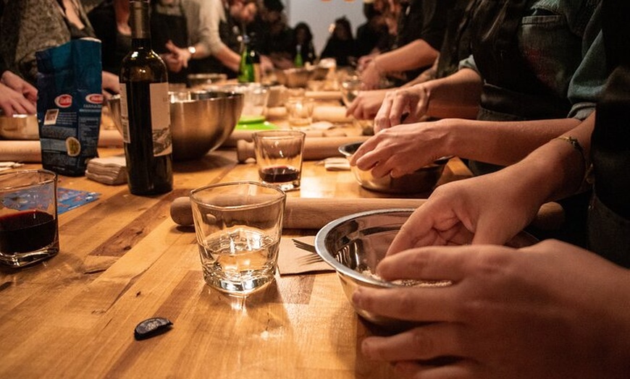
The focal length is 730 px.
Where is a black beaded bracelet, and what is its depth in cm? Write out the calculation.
Position in the image: (583, 156)
Endpoints: (569, 136), (591, 183)
Size in pixels = sqrt((591 - 569)^2 + (183 - 136)^2) = 52 px
Real size: about 5.4 cm
Depth = focal length * real size / size in pixels = 730 * 5.4 / 52 = 75.8 cm
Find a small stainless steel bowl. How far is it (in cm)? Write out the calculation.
Position in the image: (369, 249)
Endpoints: (317, 252), (534, 243)
Size in pixels = sqrt((534 - 317)^2 + (252 - 243)^2) = 217 px
Real size: about 20.8 cm
Depth = focal length * real size / size in pixels = 730 * 20.8 / 217 = 70.0 cm
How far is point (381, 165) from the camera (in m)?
0.913
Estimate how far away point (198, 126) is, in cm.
113.0
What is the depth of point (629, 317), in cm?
51.0
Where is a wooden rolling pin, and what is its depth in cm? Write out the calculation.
Position in the image: (344, 208)
Endpoints: (170, 211), (561, 214)
Size in pixels = sqrt((561 - 170)^2 + (214 - 211)^2) = 391 px
Real size: about 44.0 cm
Depth = focal length * real size / size in pixels = 730 * 44.0 / 391 = 82.1 cm
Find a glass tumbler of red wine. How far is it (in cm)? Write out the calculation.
Position in the image: (279, 157)
Endpoints: (274, 130), (286, 190)
Size in pixels = sqrt((286 - 274)^2 + (190 - 130)^2) = 61 px
Real size: about 8.7 cm
Depth = focal length * real size / size in pixels = 730 * 8.7 / 61 = 104.1 cm
